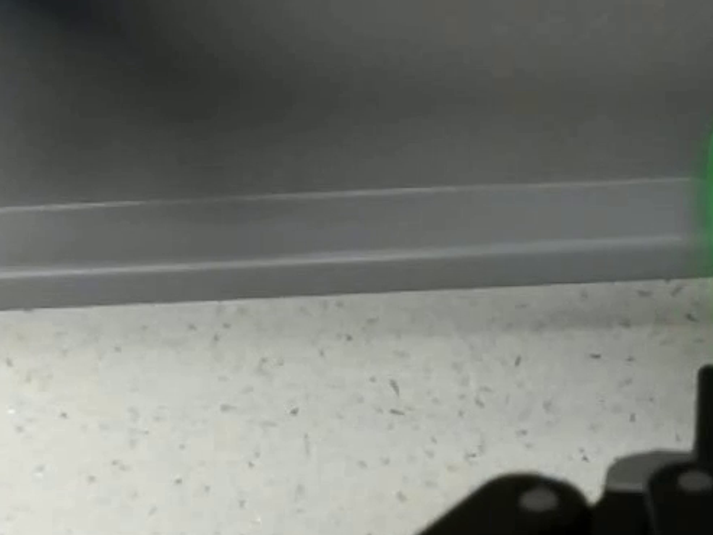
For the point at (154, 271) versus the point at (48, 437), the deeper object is the point at (48, 437).
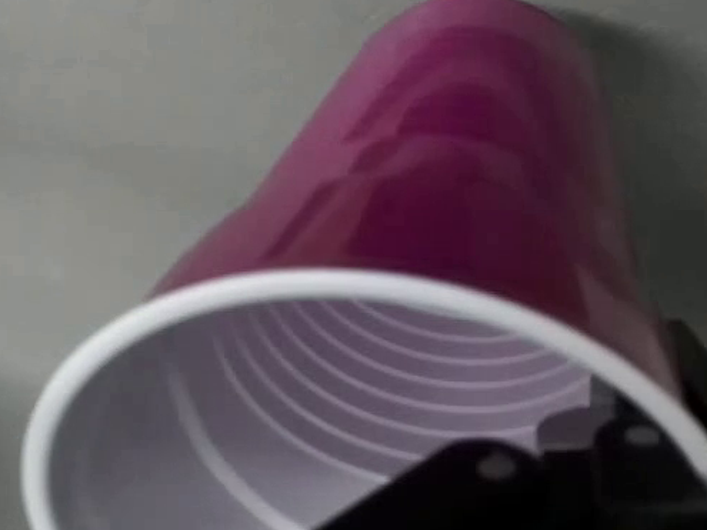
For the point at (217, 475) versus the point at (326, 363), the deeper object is the point at (326, 363).
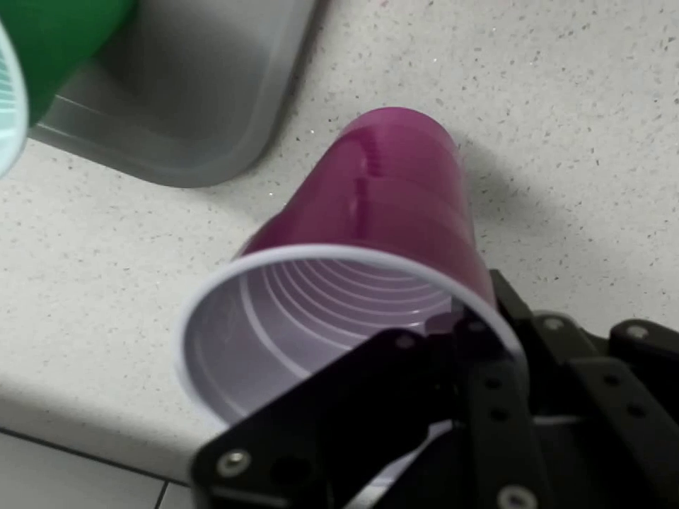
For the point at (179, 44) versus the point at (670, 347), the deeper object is the point at (179, 44).
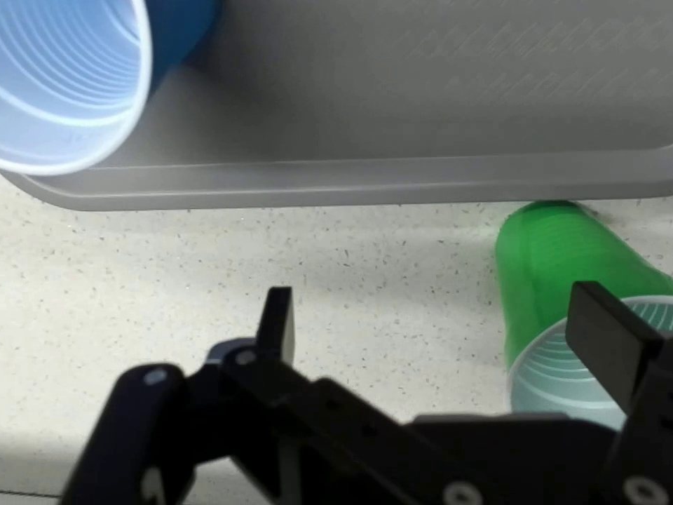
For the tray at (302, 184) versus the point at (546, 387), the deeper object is the tray at (302, 184).
